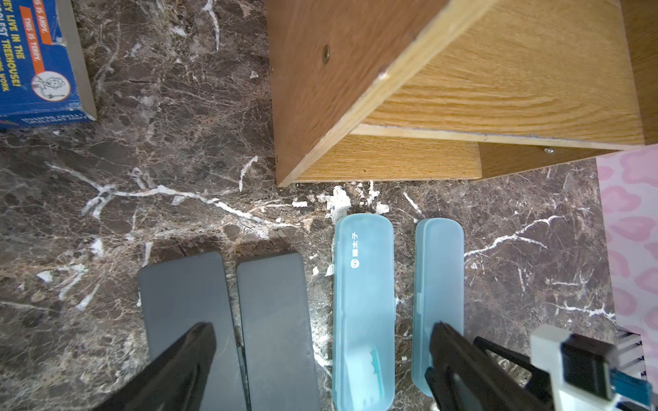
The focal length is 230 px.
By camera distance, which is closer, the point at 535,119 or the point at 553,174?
the point at 535,119

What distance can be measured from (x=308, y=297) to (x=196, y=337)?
0.647ft

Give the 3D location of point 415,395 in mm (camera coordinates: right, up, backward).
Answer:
(126, -239, -307)

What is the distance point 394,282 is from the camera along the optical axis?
311 mm

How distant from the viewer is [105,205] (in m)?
0.212

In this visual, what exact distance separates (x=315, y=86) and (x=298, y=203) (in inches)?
6.22

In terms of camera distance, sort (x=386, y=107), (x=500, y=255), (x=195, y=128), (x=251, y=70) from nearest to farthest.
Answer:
(x=386, y=107), (x=195, y=128), (x=251, y=70), (x=500, y=255)

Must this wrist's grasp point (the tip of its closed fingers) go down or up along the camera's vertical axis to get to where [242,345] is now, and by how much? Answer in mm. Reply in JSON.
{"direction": "down", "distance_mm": 77}

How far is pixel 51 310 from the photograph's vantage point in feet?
0.636

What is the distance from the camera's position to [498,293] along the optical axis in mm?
373

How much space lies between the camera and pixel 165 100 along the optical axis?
0.772ft

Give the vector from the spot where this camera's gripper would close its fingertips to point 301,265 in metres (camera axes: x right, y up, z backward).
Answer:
(-0.021, -0.009, -0.147)

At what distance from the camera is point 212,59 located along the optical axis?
0.833ft

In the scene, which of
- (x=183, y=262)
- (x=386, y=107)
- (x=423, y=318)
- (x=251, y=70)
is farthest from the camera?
(x=423, y=318)

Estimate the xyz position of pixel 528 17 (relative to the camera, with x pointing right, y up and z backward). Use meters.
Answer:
(0.148, 0.125, -0.164)

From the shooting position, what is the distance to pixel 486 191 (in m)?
0.383

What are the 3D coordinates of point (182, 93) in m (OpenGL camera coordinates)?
(-0.146, 0.110, -0.241)

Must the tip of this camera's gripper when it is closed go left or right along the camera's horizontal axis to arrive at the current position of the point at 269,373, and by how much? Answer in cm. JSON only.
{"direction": "left", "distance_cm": 5.0}

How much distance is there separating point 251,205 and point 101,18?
22.0 cm

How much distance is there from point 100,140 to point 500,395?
12.42 inches

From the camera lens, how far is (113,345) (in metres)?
0.206

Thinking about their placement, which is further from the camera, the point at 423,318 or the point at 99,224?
the point at 423,318

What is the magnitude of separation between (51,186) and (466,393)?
320 mm

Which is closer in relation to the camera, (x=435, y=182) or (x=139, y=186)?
(x=139, y=186)

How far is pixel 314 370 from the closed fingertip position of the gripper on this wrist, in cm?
18.0

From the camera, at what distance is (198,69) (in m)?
0.248

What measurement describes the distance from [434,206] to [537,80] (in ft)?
0.663
